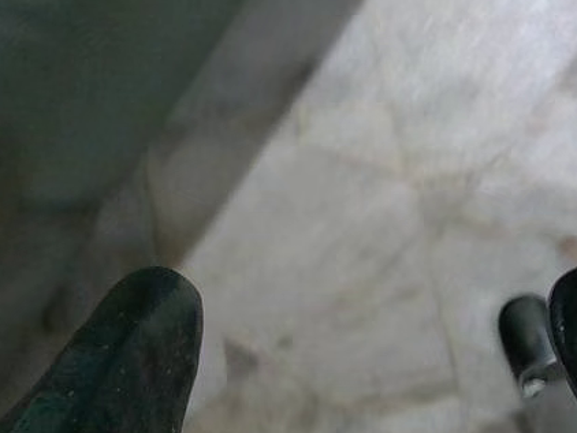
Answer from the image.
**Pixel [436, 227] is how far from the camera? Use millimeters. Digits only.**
604

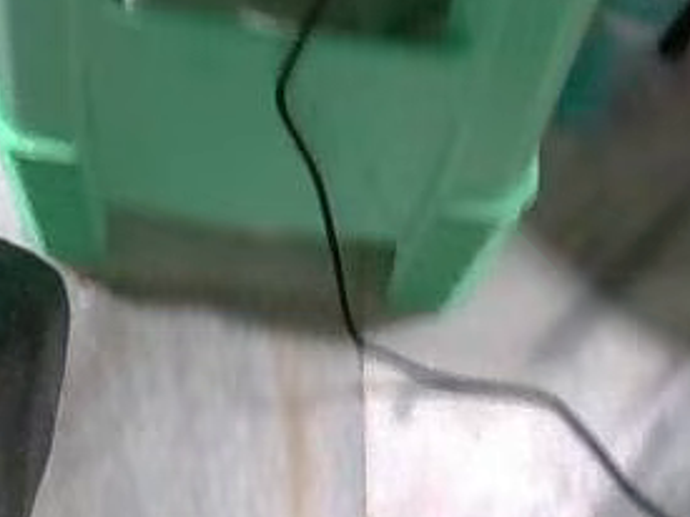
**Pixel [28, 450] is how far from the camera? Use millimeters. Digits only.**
89

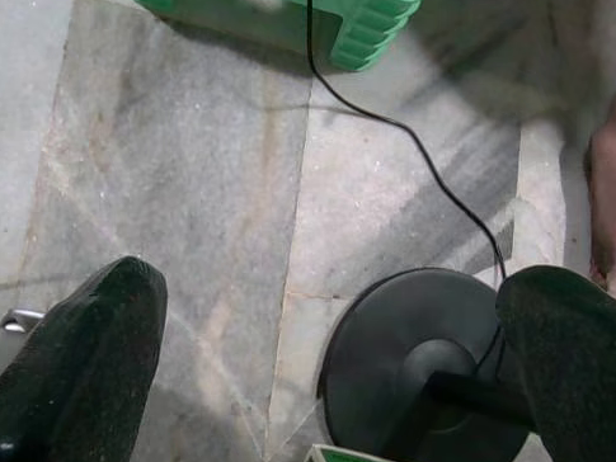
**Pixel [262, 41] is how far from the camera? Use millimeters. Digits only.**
683

